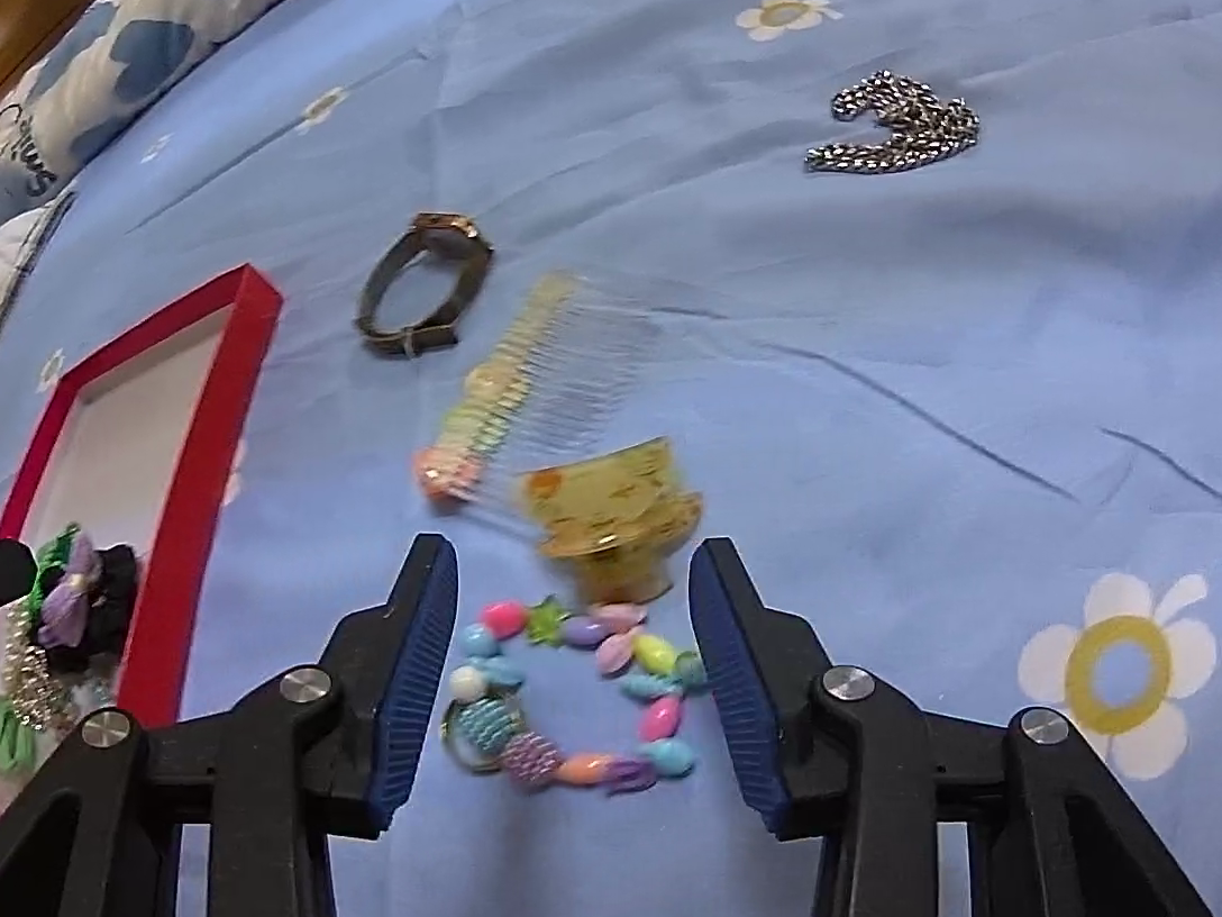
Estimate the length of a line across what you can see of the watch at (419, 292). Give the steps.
Actual size ≈ 6.2 cm
Opposite edges: (391, 357), (454, 214)
Size in pixels = √((454 − 391)² + (357 − 214)²) = 156 px
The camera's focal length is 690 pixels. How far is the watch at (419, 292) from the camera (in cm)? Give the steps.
Depth = focal length × actual size ÷ size in pixels = 690 × 6.2 ÷ 156 = 27.4 cm
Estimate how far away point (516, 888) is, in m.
0.130
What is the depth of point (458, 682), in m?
0.160
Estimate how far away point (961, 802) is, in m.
0.062
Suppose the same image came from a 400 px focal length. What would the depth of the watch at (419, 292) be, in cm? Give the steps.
Depth = focal length × actual size ÷ size in pixels = 400 × 6.2 ÷ 156 = 15.9 cm
